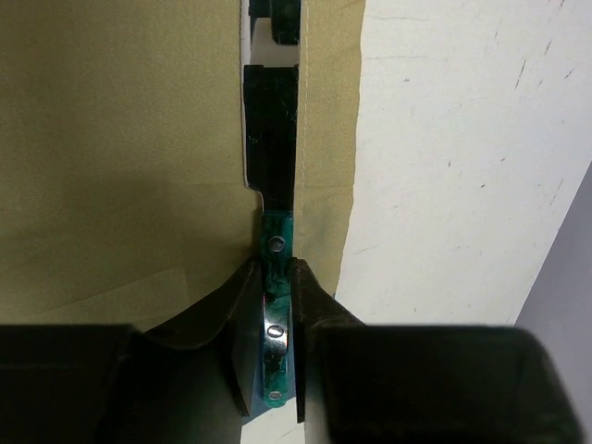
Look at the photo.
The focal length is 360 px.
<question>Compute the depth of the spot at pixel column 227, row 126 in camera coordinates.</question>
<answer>Its depth is about 11.3 centimetres.</answer>
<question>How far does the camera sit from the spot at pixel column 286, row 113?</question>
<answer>I'd estimate 12.0 centimetres.</answer>
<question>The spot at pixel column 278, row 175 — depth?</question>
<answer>About 12.9 centimetres.</answer>
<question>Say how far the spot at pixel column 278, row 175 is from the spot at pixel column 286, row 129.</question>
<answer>Best guess: 1.6 centimetres.</answer>
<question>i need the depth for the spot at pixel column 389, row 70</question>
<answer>It's 14.4 centimetres away.</answer>
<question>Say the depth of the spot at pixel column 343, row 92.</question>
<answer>13.2 centimetres from the camera.</answer>
